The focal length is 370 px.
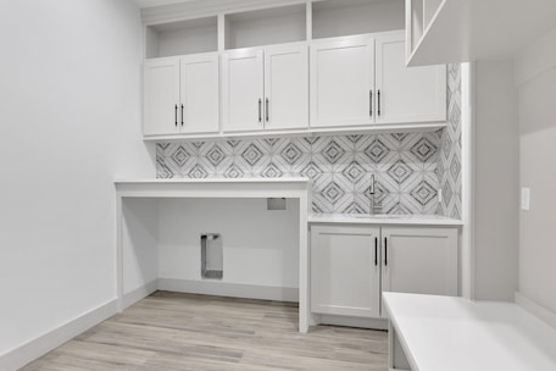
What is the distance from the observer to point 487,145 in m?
1.75

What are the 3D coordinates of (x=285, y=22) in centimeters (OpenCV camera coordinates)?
(5, -147, 348)

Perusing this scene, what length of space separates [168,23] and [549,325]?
11.5 ft

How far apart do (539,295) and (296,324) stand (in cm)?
163

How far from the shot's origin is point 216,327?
8.70ft

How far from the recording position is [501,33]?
1.45 metres

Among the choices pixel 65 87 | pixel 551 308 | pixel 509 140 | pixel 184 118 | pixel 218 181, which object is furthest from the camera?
pixel 184 118

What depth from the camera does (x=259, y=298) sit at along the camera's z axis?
341 centimetres

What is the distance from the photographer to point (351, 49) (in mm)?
3059

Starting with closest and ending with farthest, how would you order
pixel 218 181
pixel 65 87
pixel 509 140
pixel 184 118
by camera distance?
pixel 509 140 < pixel 65 87 < pixel 218 181 < pixel 184 118

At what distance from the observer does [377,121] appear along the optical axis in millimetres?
3022

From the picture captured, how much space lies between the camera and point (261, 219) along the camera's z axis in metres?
3.43

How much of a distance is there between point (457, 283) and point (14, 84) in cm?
294

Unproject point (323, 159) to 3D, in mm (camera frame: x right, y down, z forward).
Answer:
(383, -226, 3365)

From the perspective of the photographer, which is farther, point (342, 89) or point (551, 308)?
point (342, 89)

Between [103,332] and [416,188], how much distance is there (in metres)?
2.65

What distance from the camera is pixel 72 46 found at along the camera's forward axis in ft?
7.95

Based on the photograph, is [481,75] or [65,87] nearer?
[481,75]

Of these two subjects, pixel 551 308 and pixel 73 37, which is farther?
pixel 73 37

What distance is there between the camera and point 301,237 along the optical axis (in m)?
2.68

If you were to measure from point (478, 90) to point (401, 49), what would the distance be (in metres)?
1.37

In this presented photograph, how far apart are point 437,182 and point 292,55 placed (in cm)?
155

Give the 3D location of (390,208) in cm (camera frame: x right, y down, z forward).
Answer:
(92, 19, 325)
